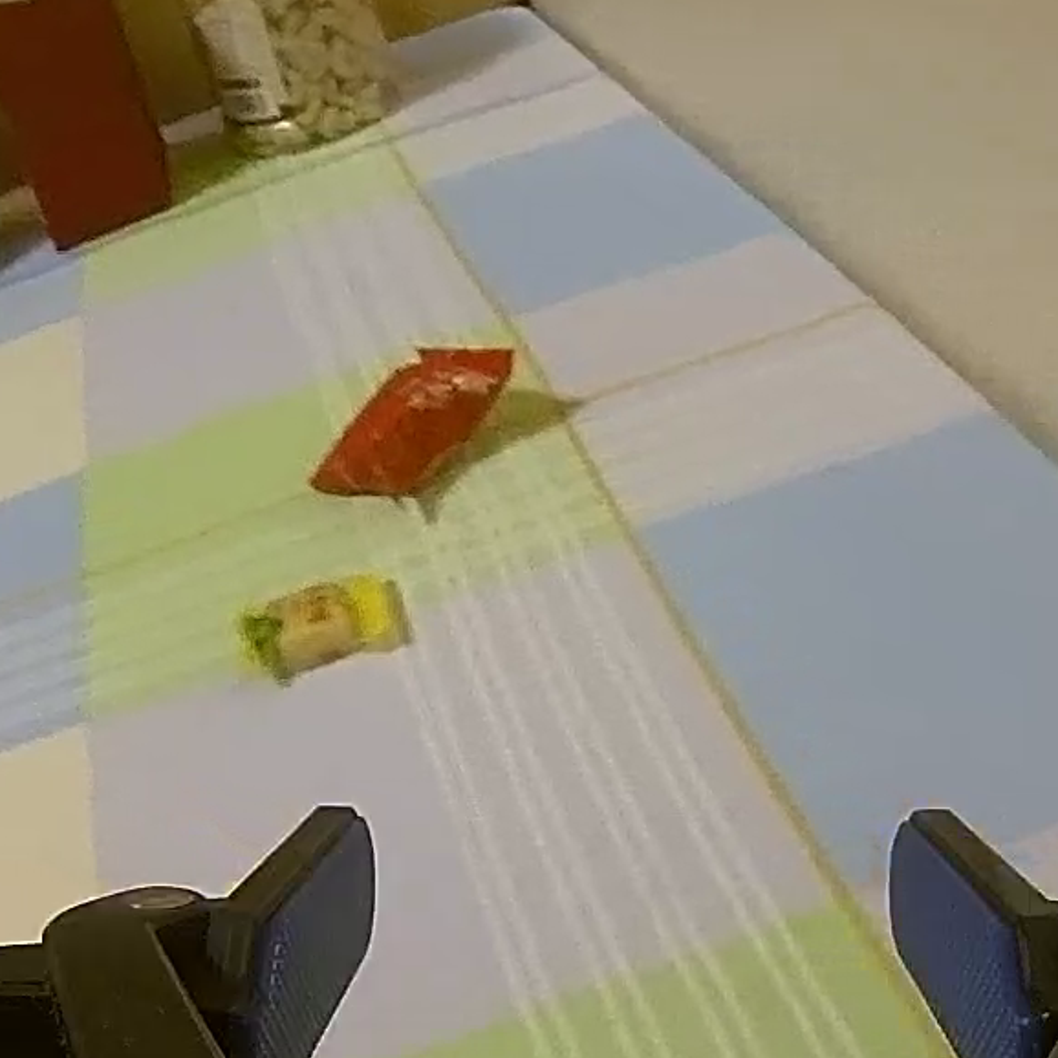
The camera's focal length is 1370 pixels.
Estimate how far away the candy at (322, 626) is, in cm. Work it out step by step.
Actual size: about 5.0 cm
Edges: (244, 649), (404, 603)
Apparent size = sqrt((404 - 244)^2 + (649 - 603)^2) = 166 px
Depth = focal length * actual size / apparent size = 1370 * 5.0 / 166 = 41.3 cm
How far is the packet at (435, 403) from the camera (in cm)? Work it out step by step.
Actual size: about 6.5 cm
Edges: (355, 497), (486, 346)
Apparent size = sqrt((486 - 355)^2 + (497 - 346)^2) = 200 px
Depth = focal length * actual size / apparent size = 1370 * 6.5 / 200 = 44.5 cm
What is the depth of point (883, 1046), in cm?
26.3
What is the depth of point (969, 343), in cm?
43.1
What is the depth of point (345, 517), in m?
0.444
